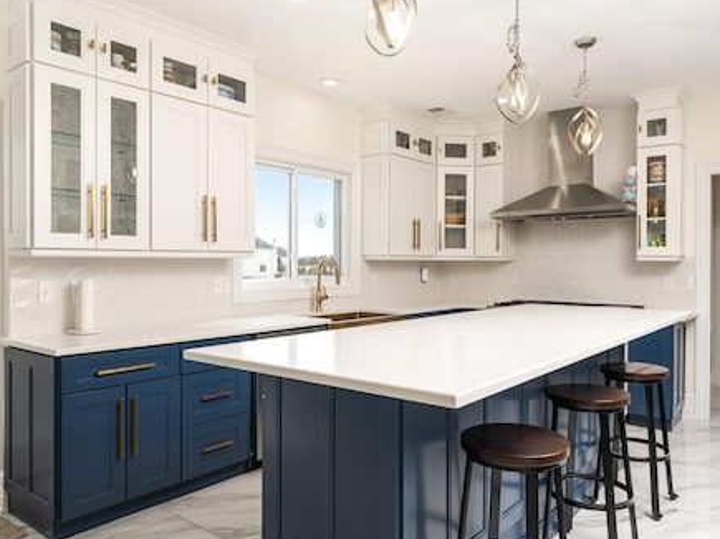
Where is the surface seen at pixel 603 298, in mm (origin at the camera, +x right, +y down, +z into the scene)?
(2141, 254, 5198)

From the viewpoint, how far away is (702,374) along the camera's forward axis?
472 centimetres

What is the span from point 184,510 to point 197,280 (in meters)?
1.45

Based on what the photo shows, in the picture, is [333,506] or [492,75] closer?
[333,506]

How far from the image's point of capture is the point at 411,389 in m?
1.44

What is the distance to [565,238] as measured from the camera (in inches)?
213

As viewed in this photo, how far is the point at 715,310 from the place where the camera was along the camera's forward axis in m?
6.02

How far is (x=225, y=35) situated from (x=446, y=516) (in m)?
2.95

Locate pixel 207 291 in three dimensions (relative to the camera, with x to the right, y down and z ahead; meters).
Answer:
(-1.01, 0.15, 4.02)

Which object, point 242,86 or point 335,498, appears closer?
point 335,498

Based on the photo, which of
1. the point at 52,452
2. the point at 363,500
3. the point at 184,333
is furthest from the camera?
the point at 184,333

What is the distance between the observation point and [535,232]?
18.4ft

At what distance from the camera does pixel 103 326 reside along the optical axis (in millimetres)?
3445

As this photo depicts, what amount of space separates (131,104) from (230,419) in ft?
5.98

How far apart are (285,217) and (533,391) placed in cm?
272

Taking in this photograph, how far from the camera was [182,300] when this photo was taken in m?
3.87

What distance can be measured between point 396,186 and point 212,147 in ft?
6.40

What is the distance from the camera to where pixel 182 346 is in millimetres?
3163

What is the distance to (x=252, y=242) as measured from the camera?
12.9ft

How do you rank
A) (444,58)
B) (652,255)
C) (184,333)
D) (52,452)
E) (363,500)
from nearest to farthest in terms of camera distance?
(363,500) < (52,452) < (184,333) < (444,58) < (652,255)

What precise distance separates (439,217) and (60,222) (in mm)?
3501

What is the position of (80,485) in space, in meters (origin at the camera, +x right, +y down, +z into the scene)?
(-1.26, 0.98, 2.76)

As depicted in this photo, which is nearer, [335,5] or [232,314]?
[335,5]
